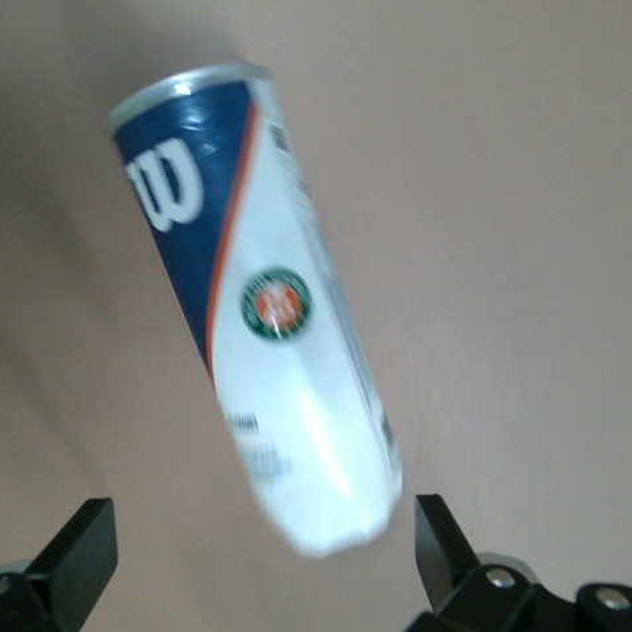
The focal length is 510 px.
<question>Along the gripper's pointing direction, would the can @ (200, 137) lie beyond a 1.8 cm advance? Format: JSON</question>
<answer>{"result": true}</answer>
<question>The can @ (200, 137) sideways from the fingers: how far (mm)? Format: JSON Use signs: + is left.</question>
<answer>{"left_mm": 24}</answer>
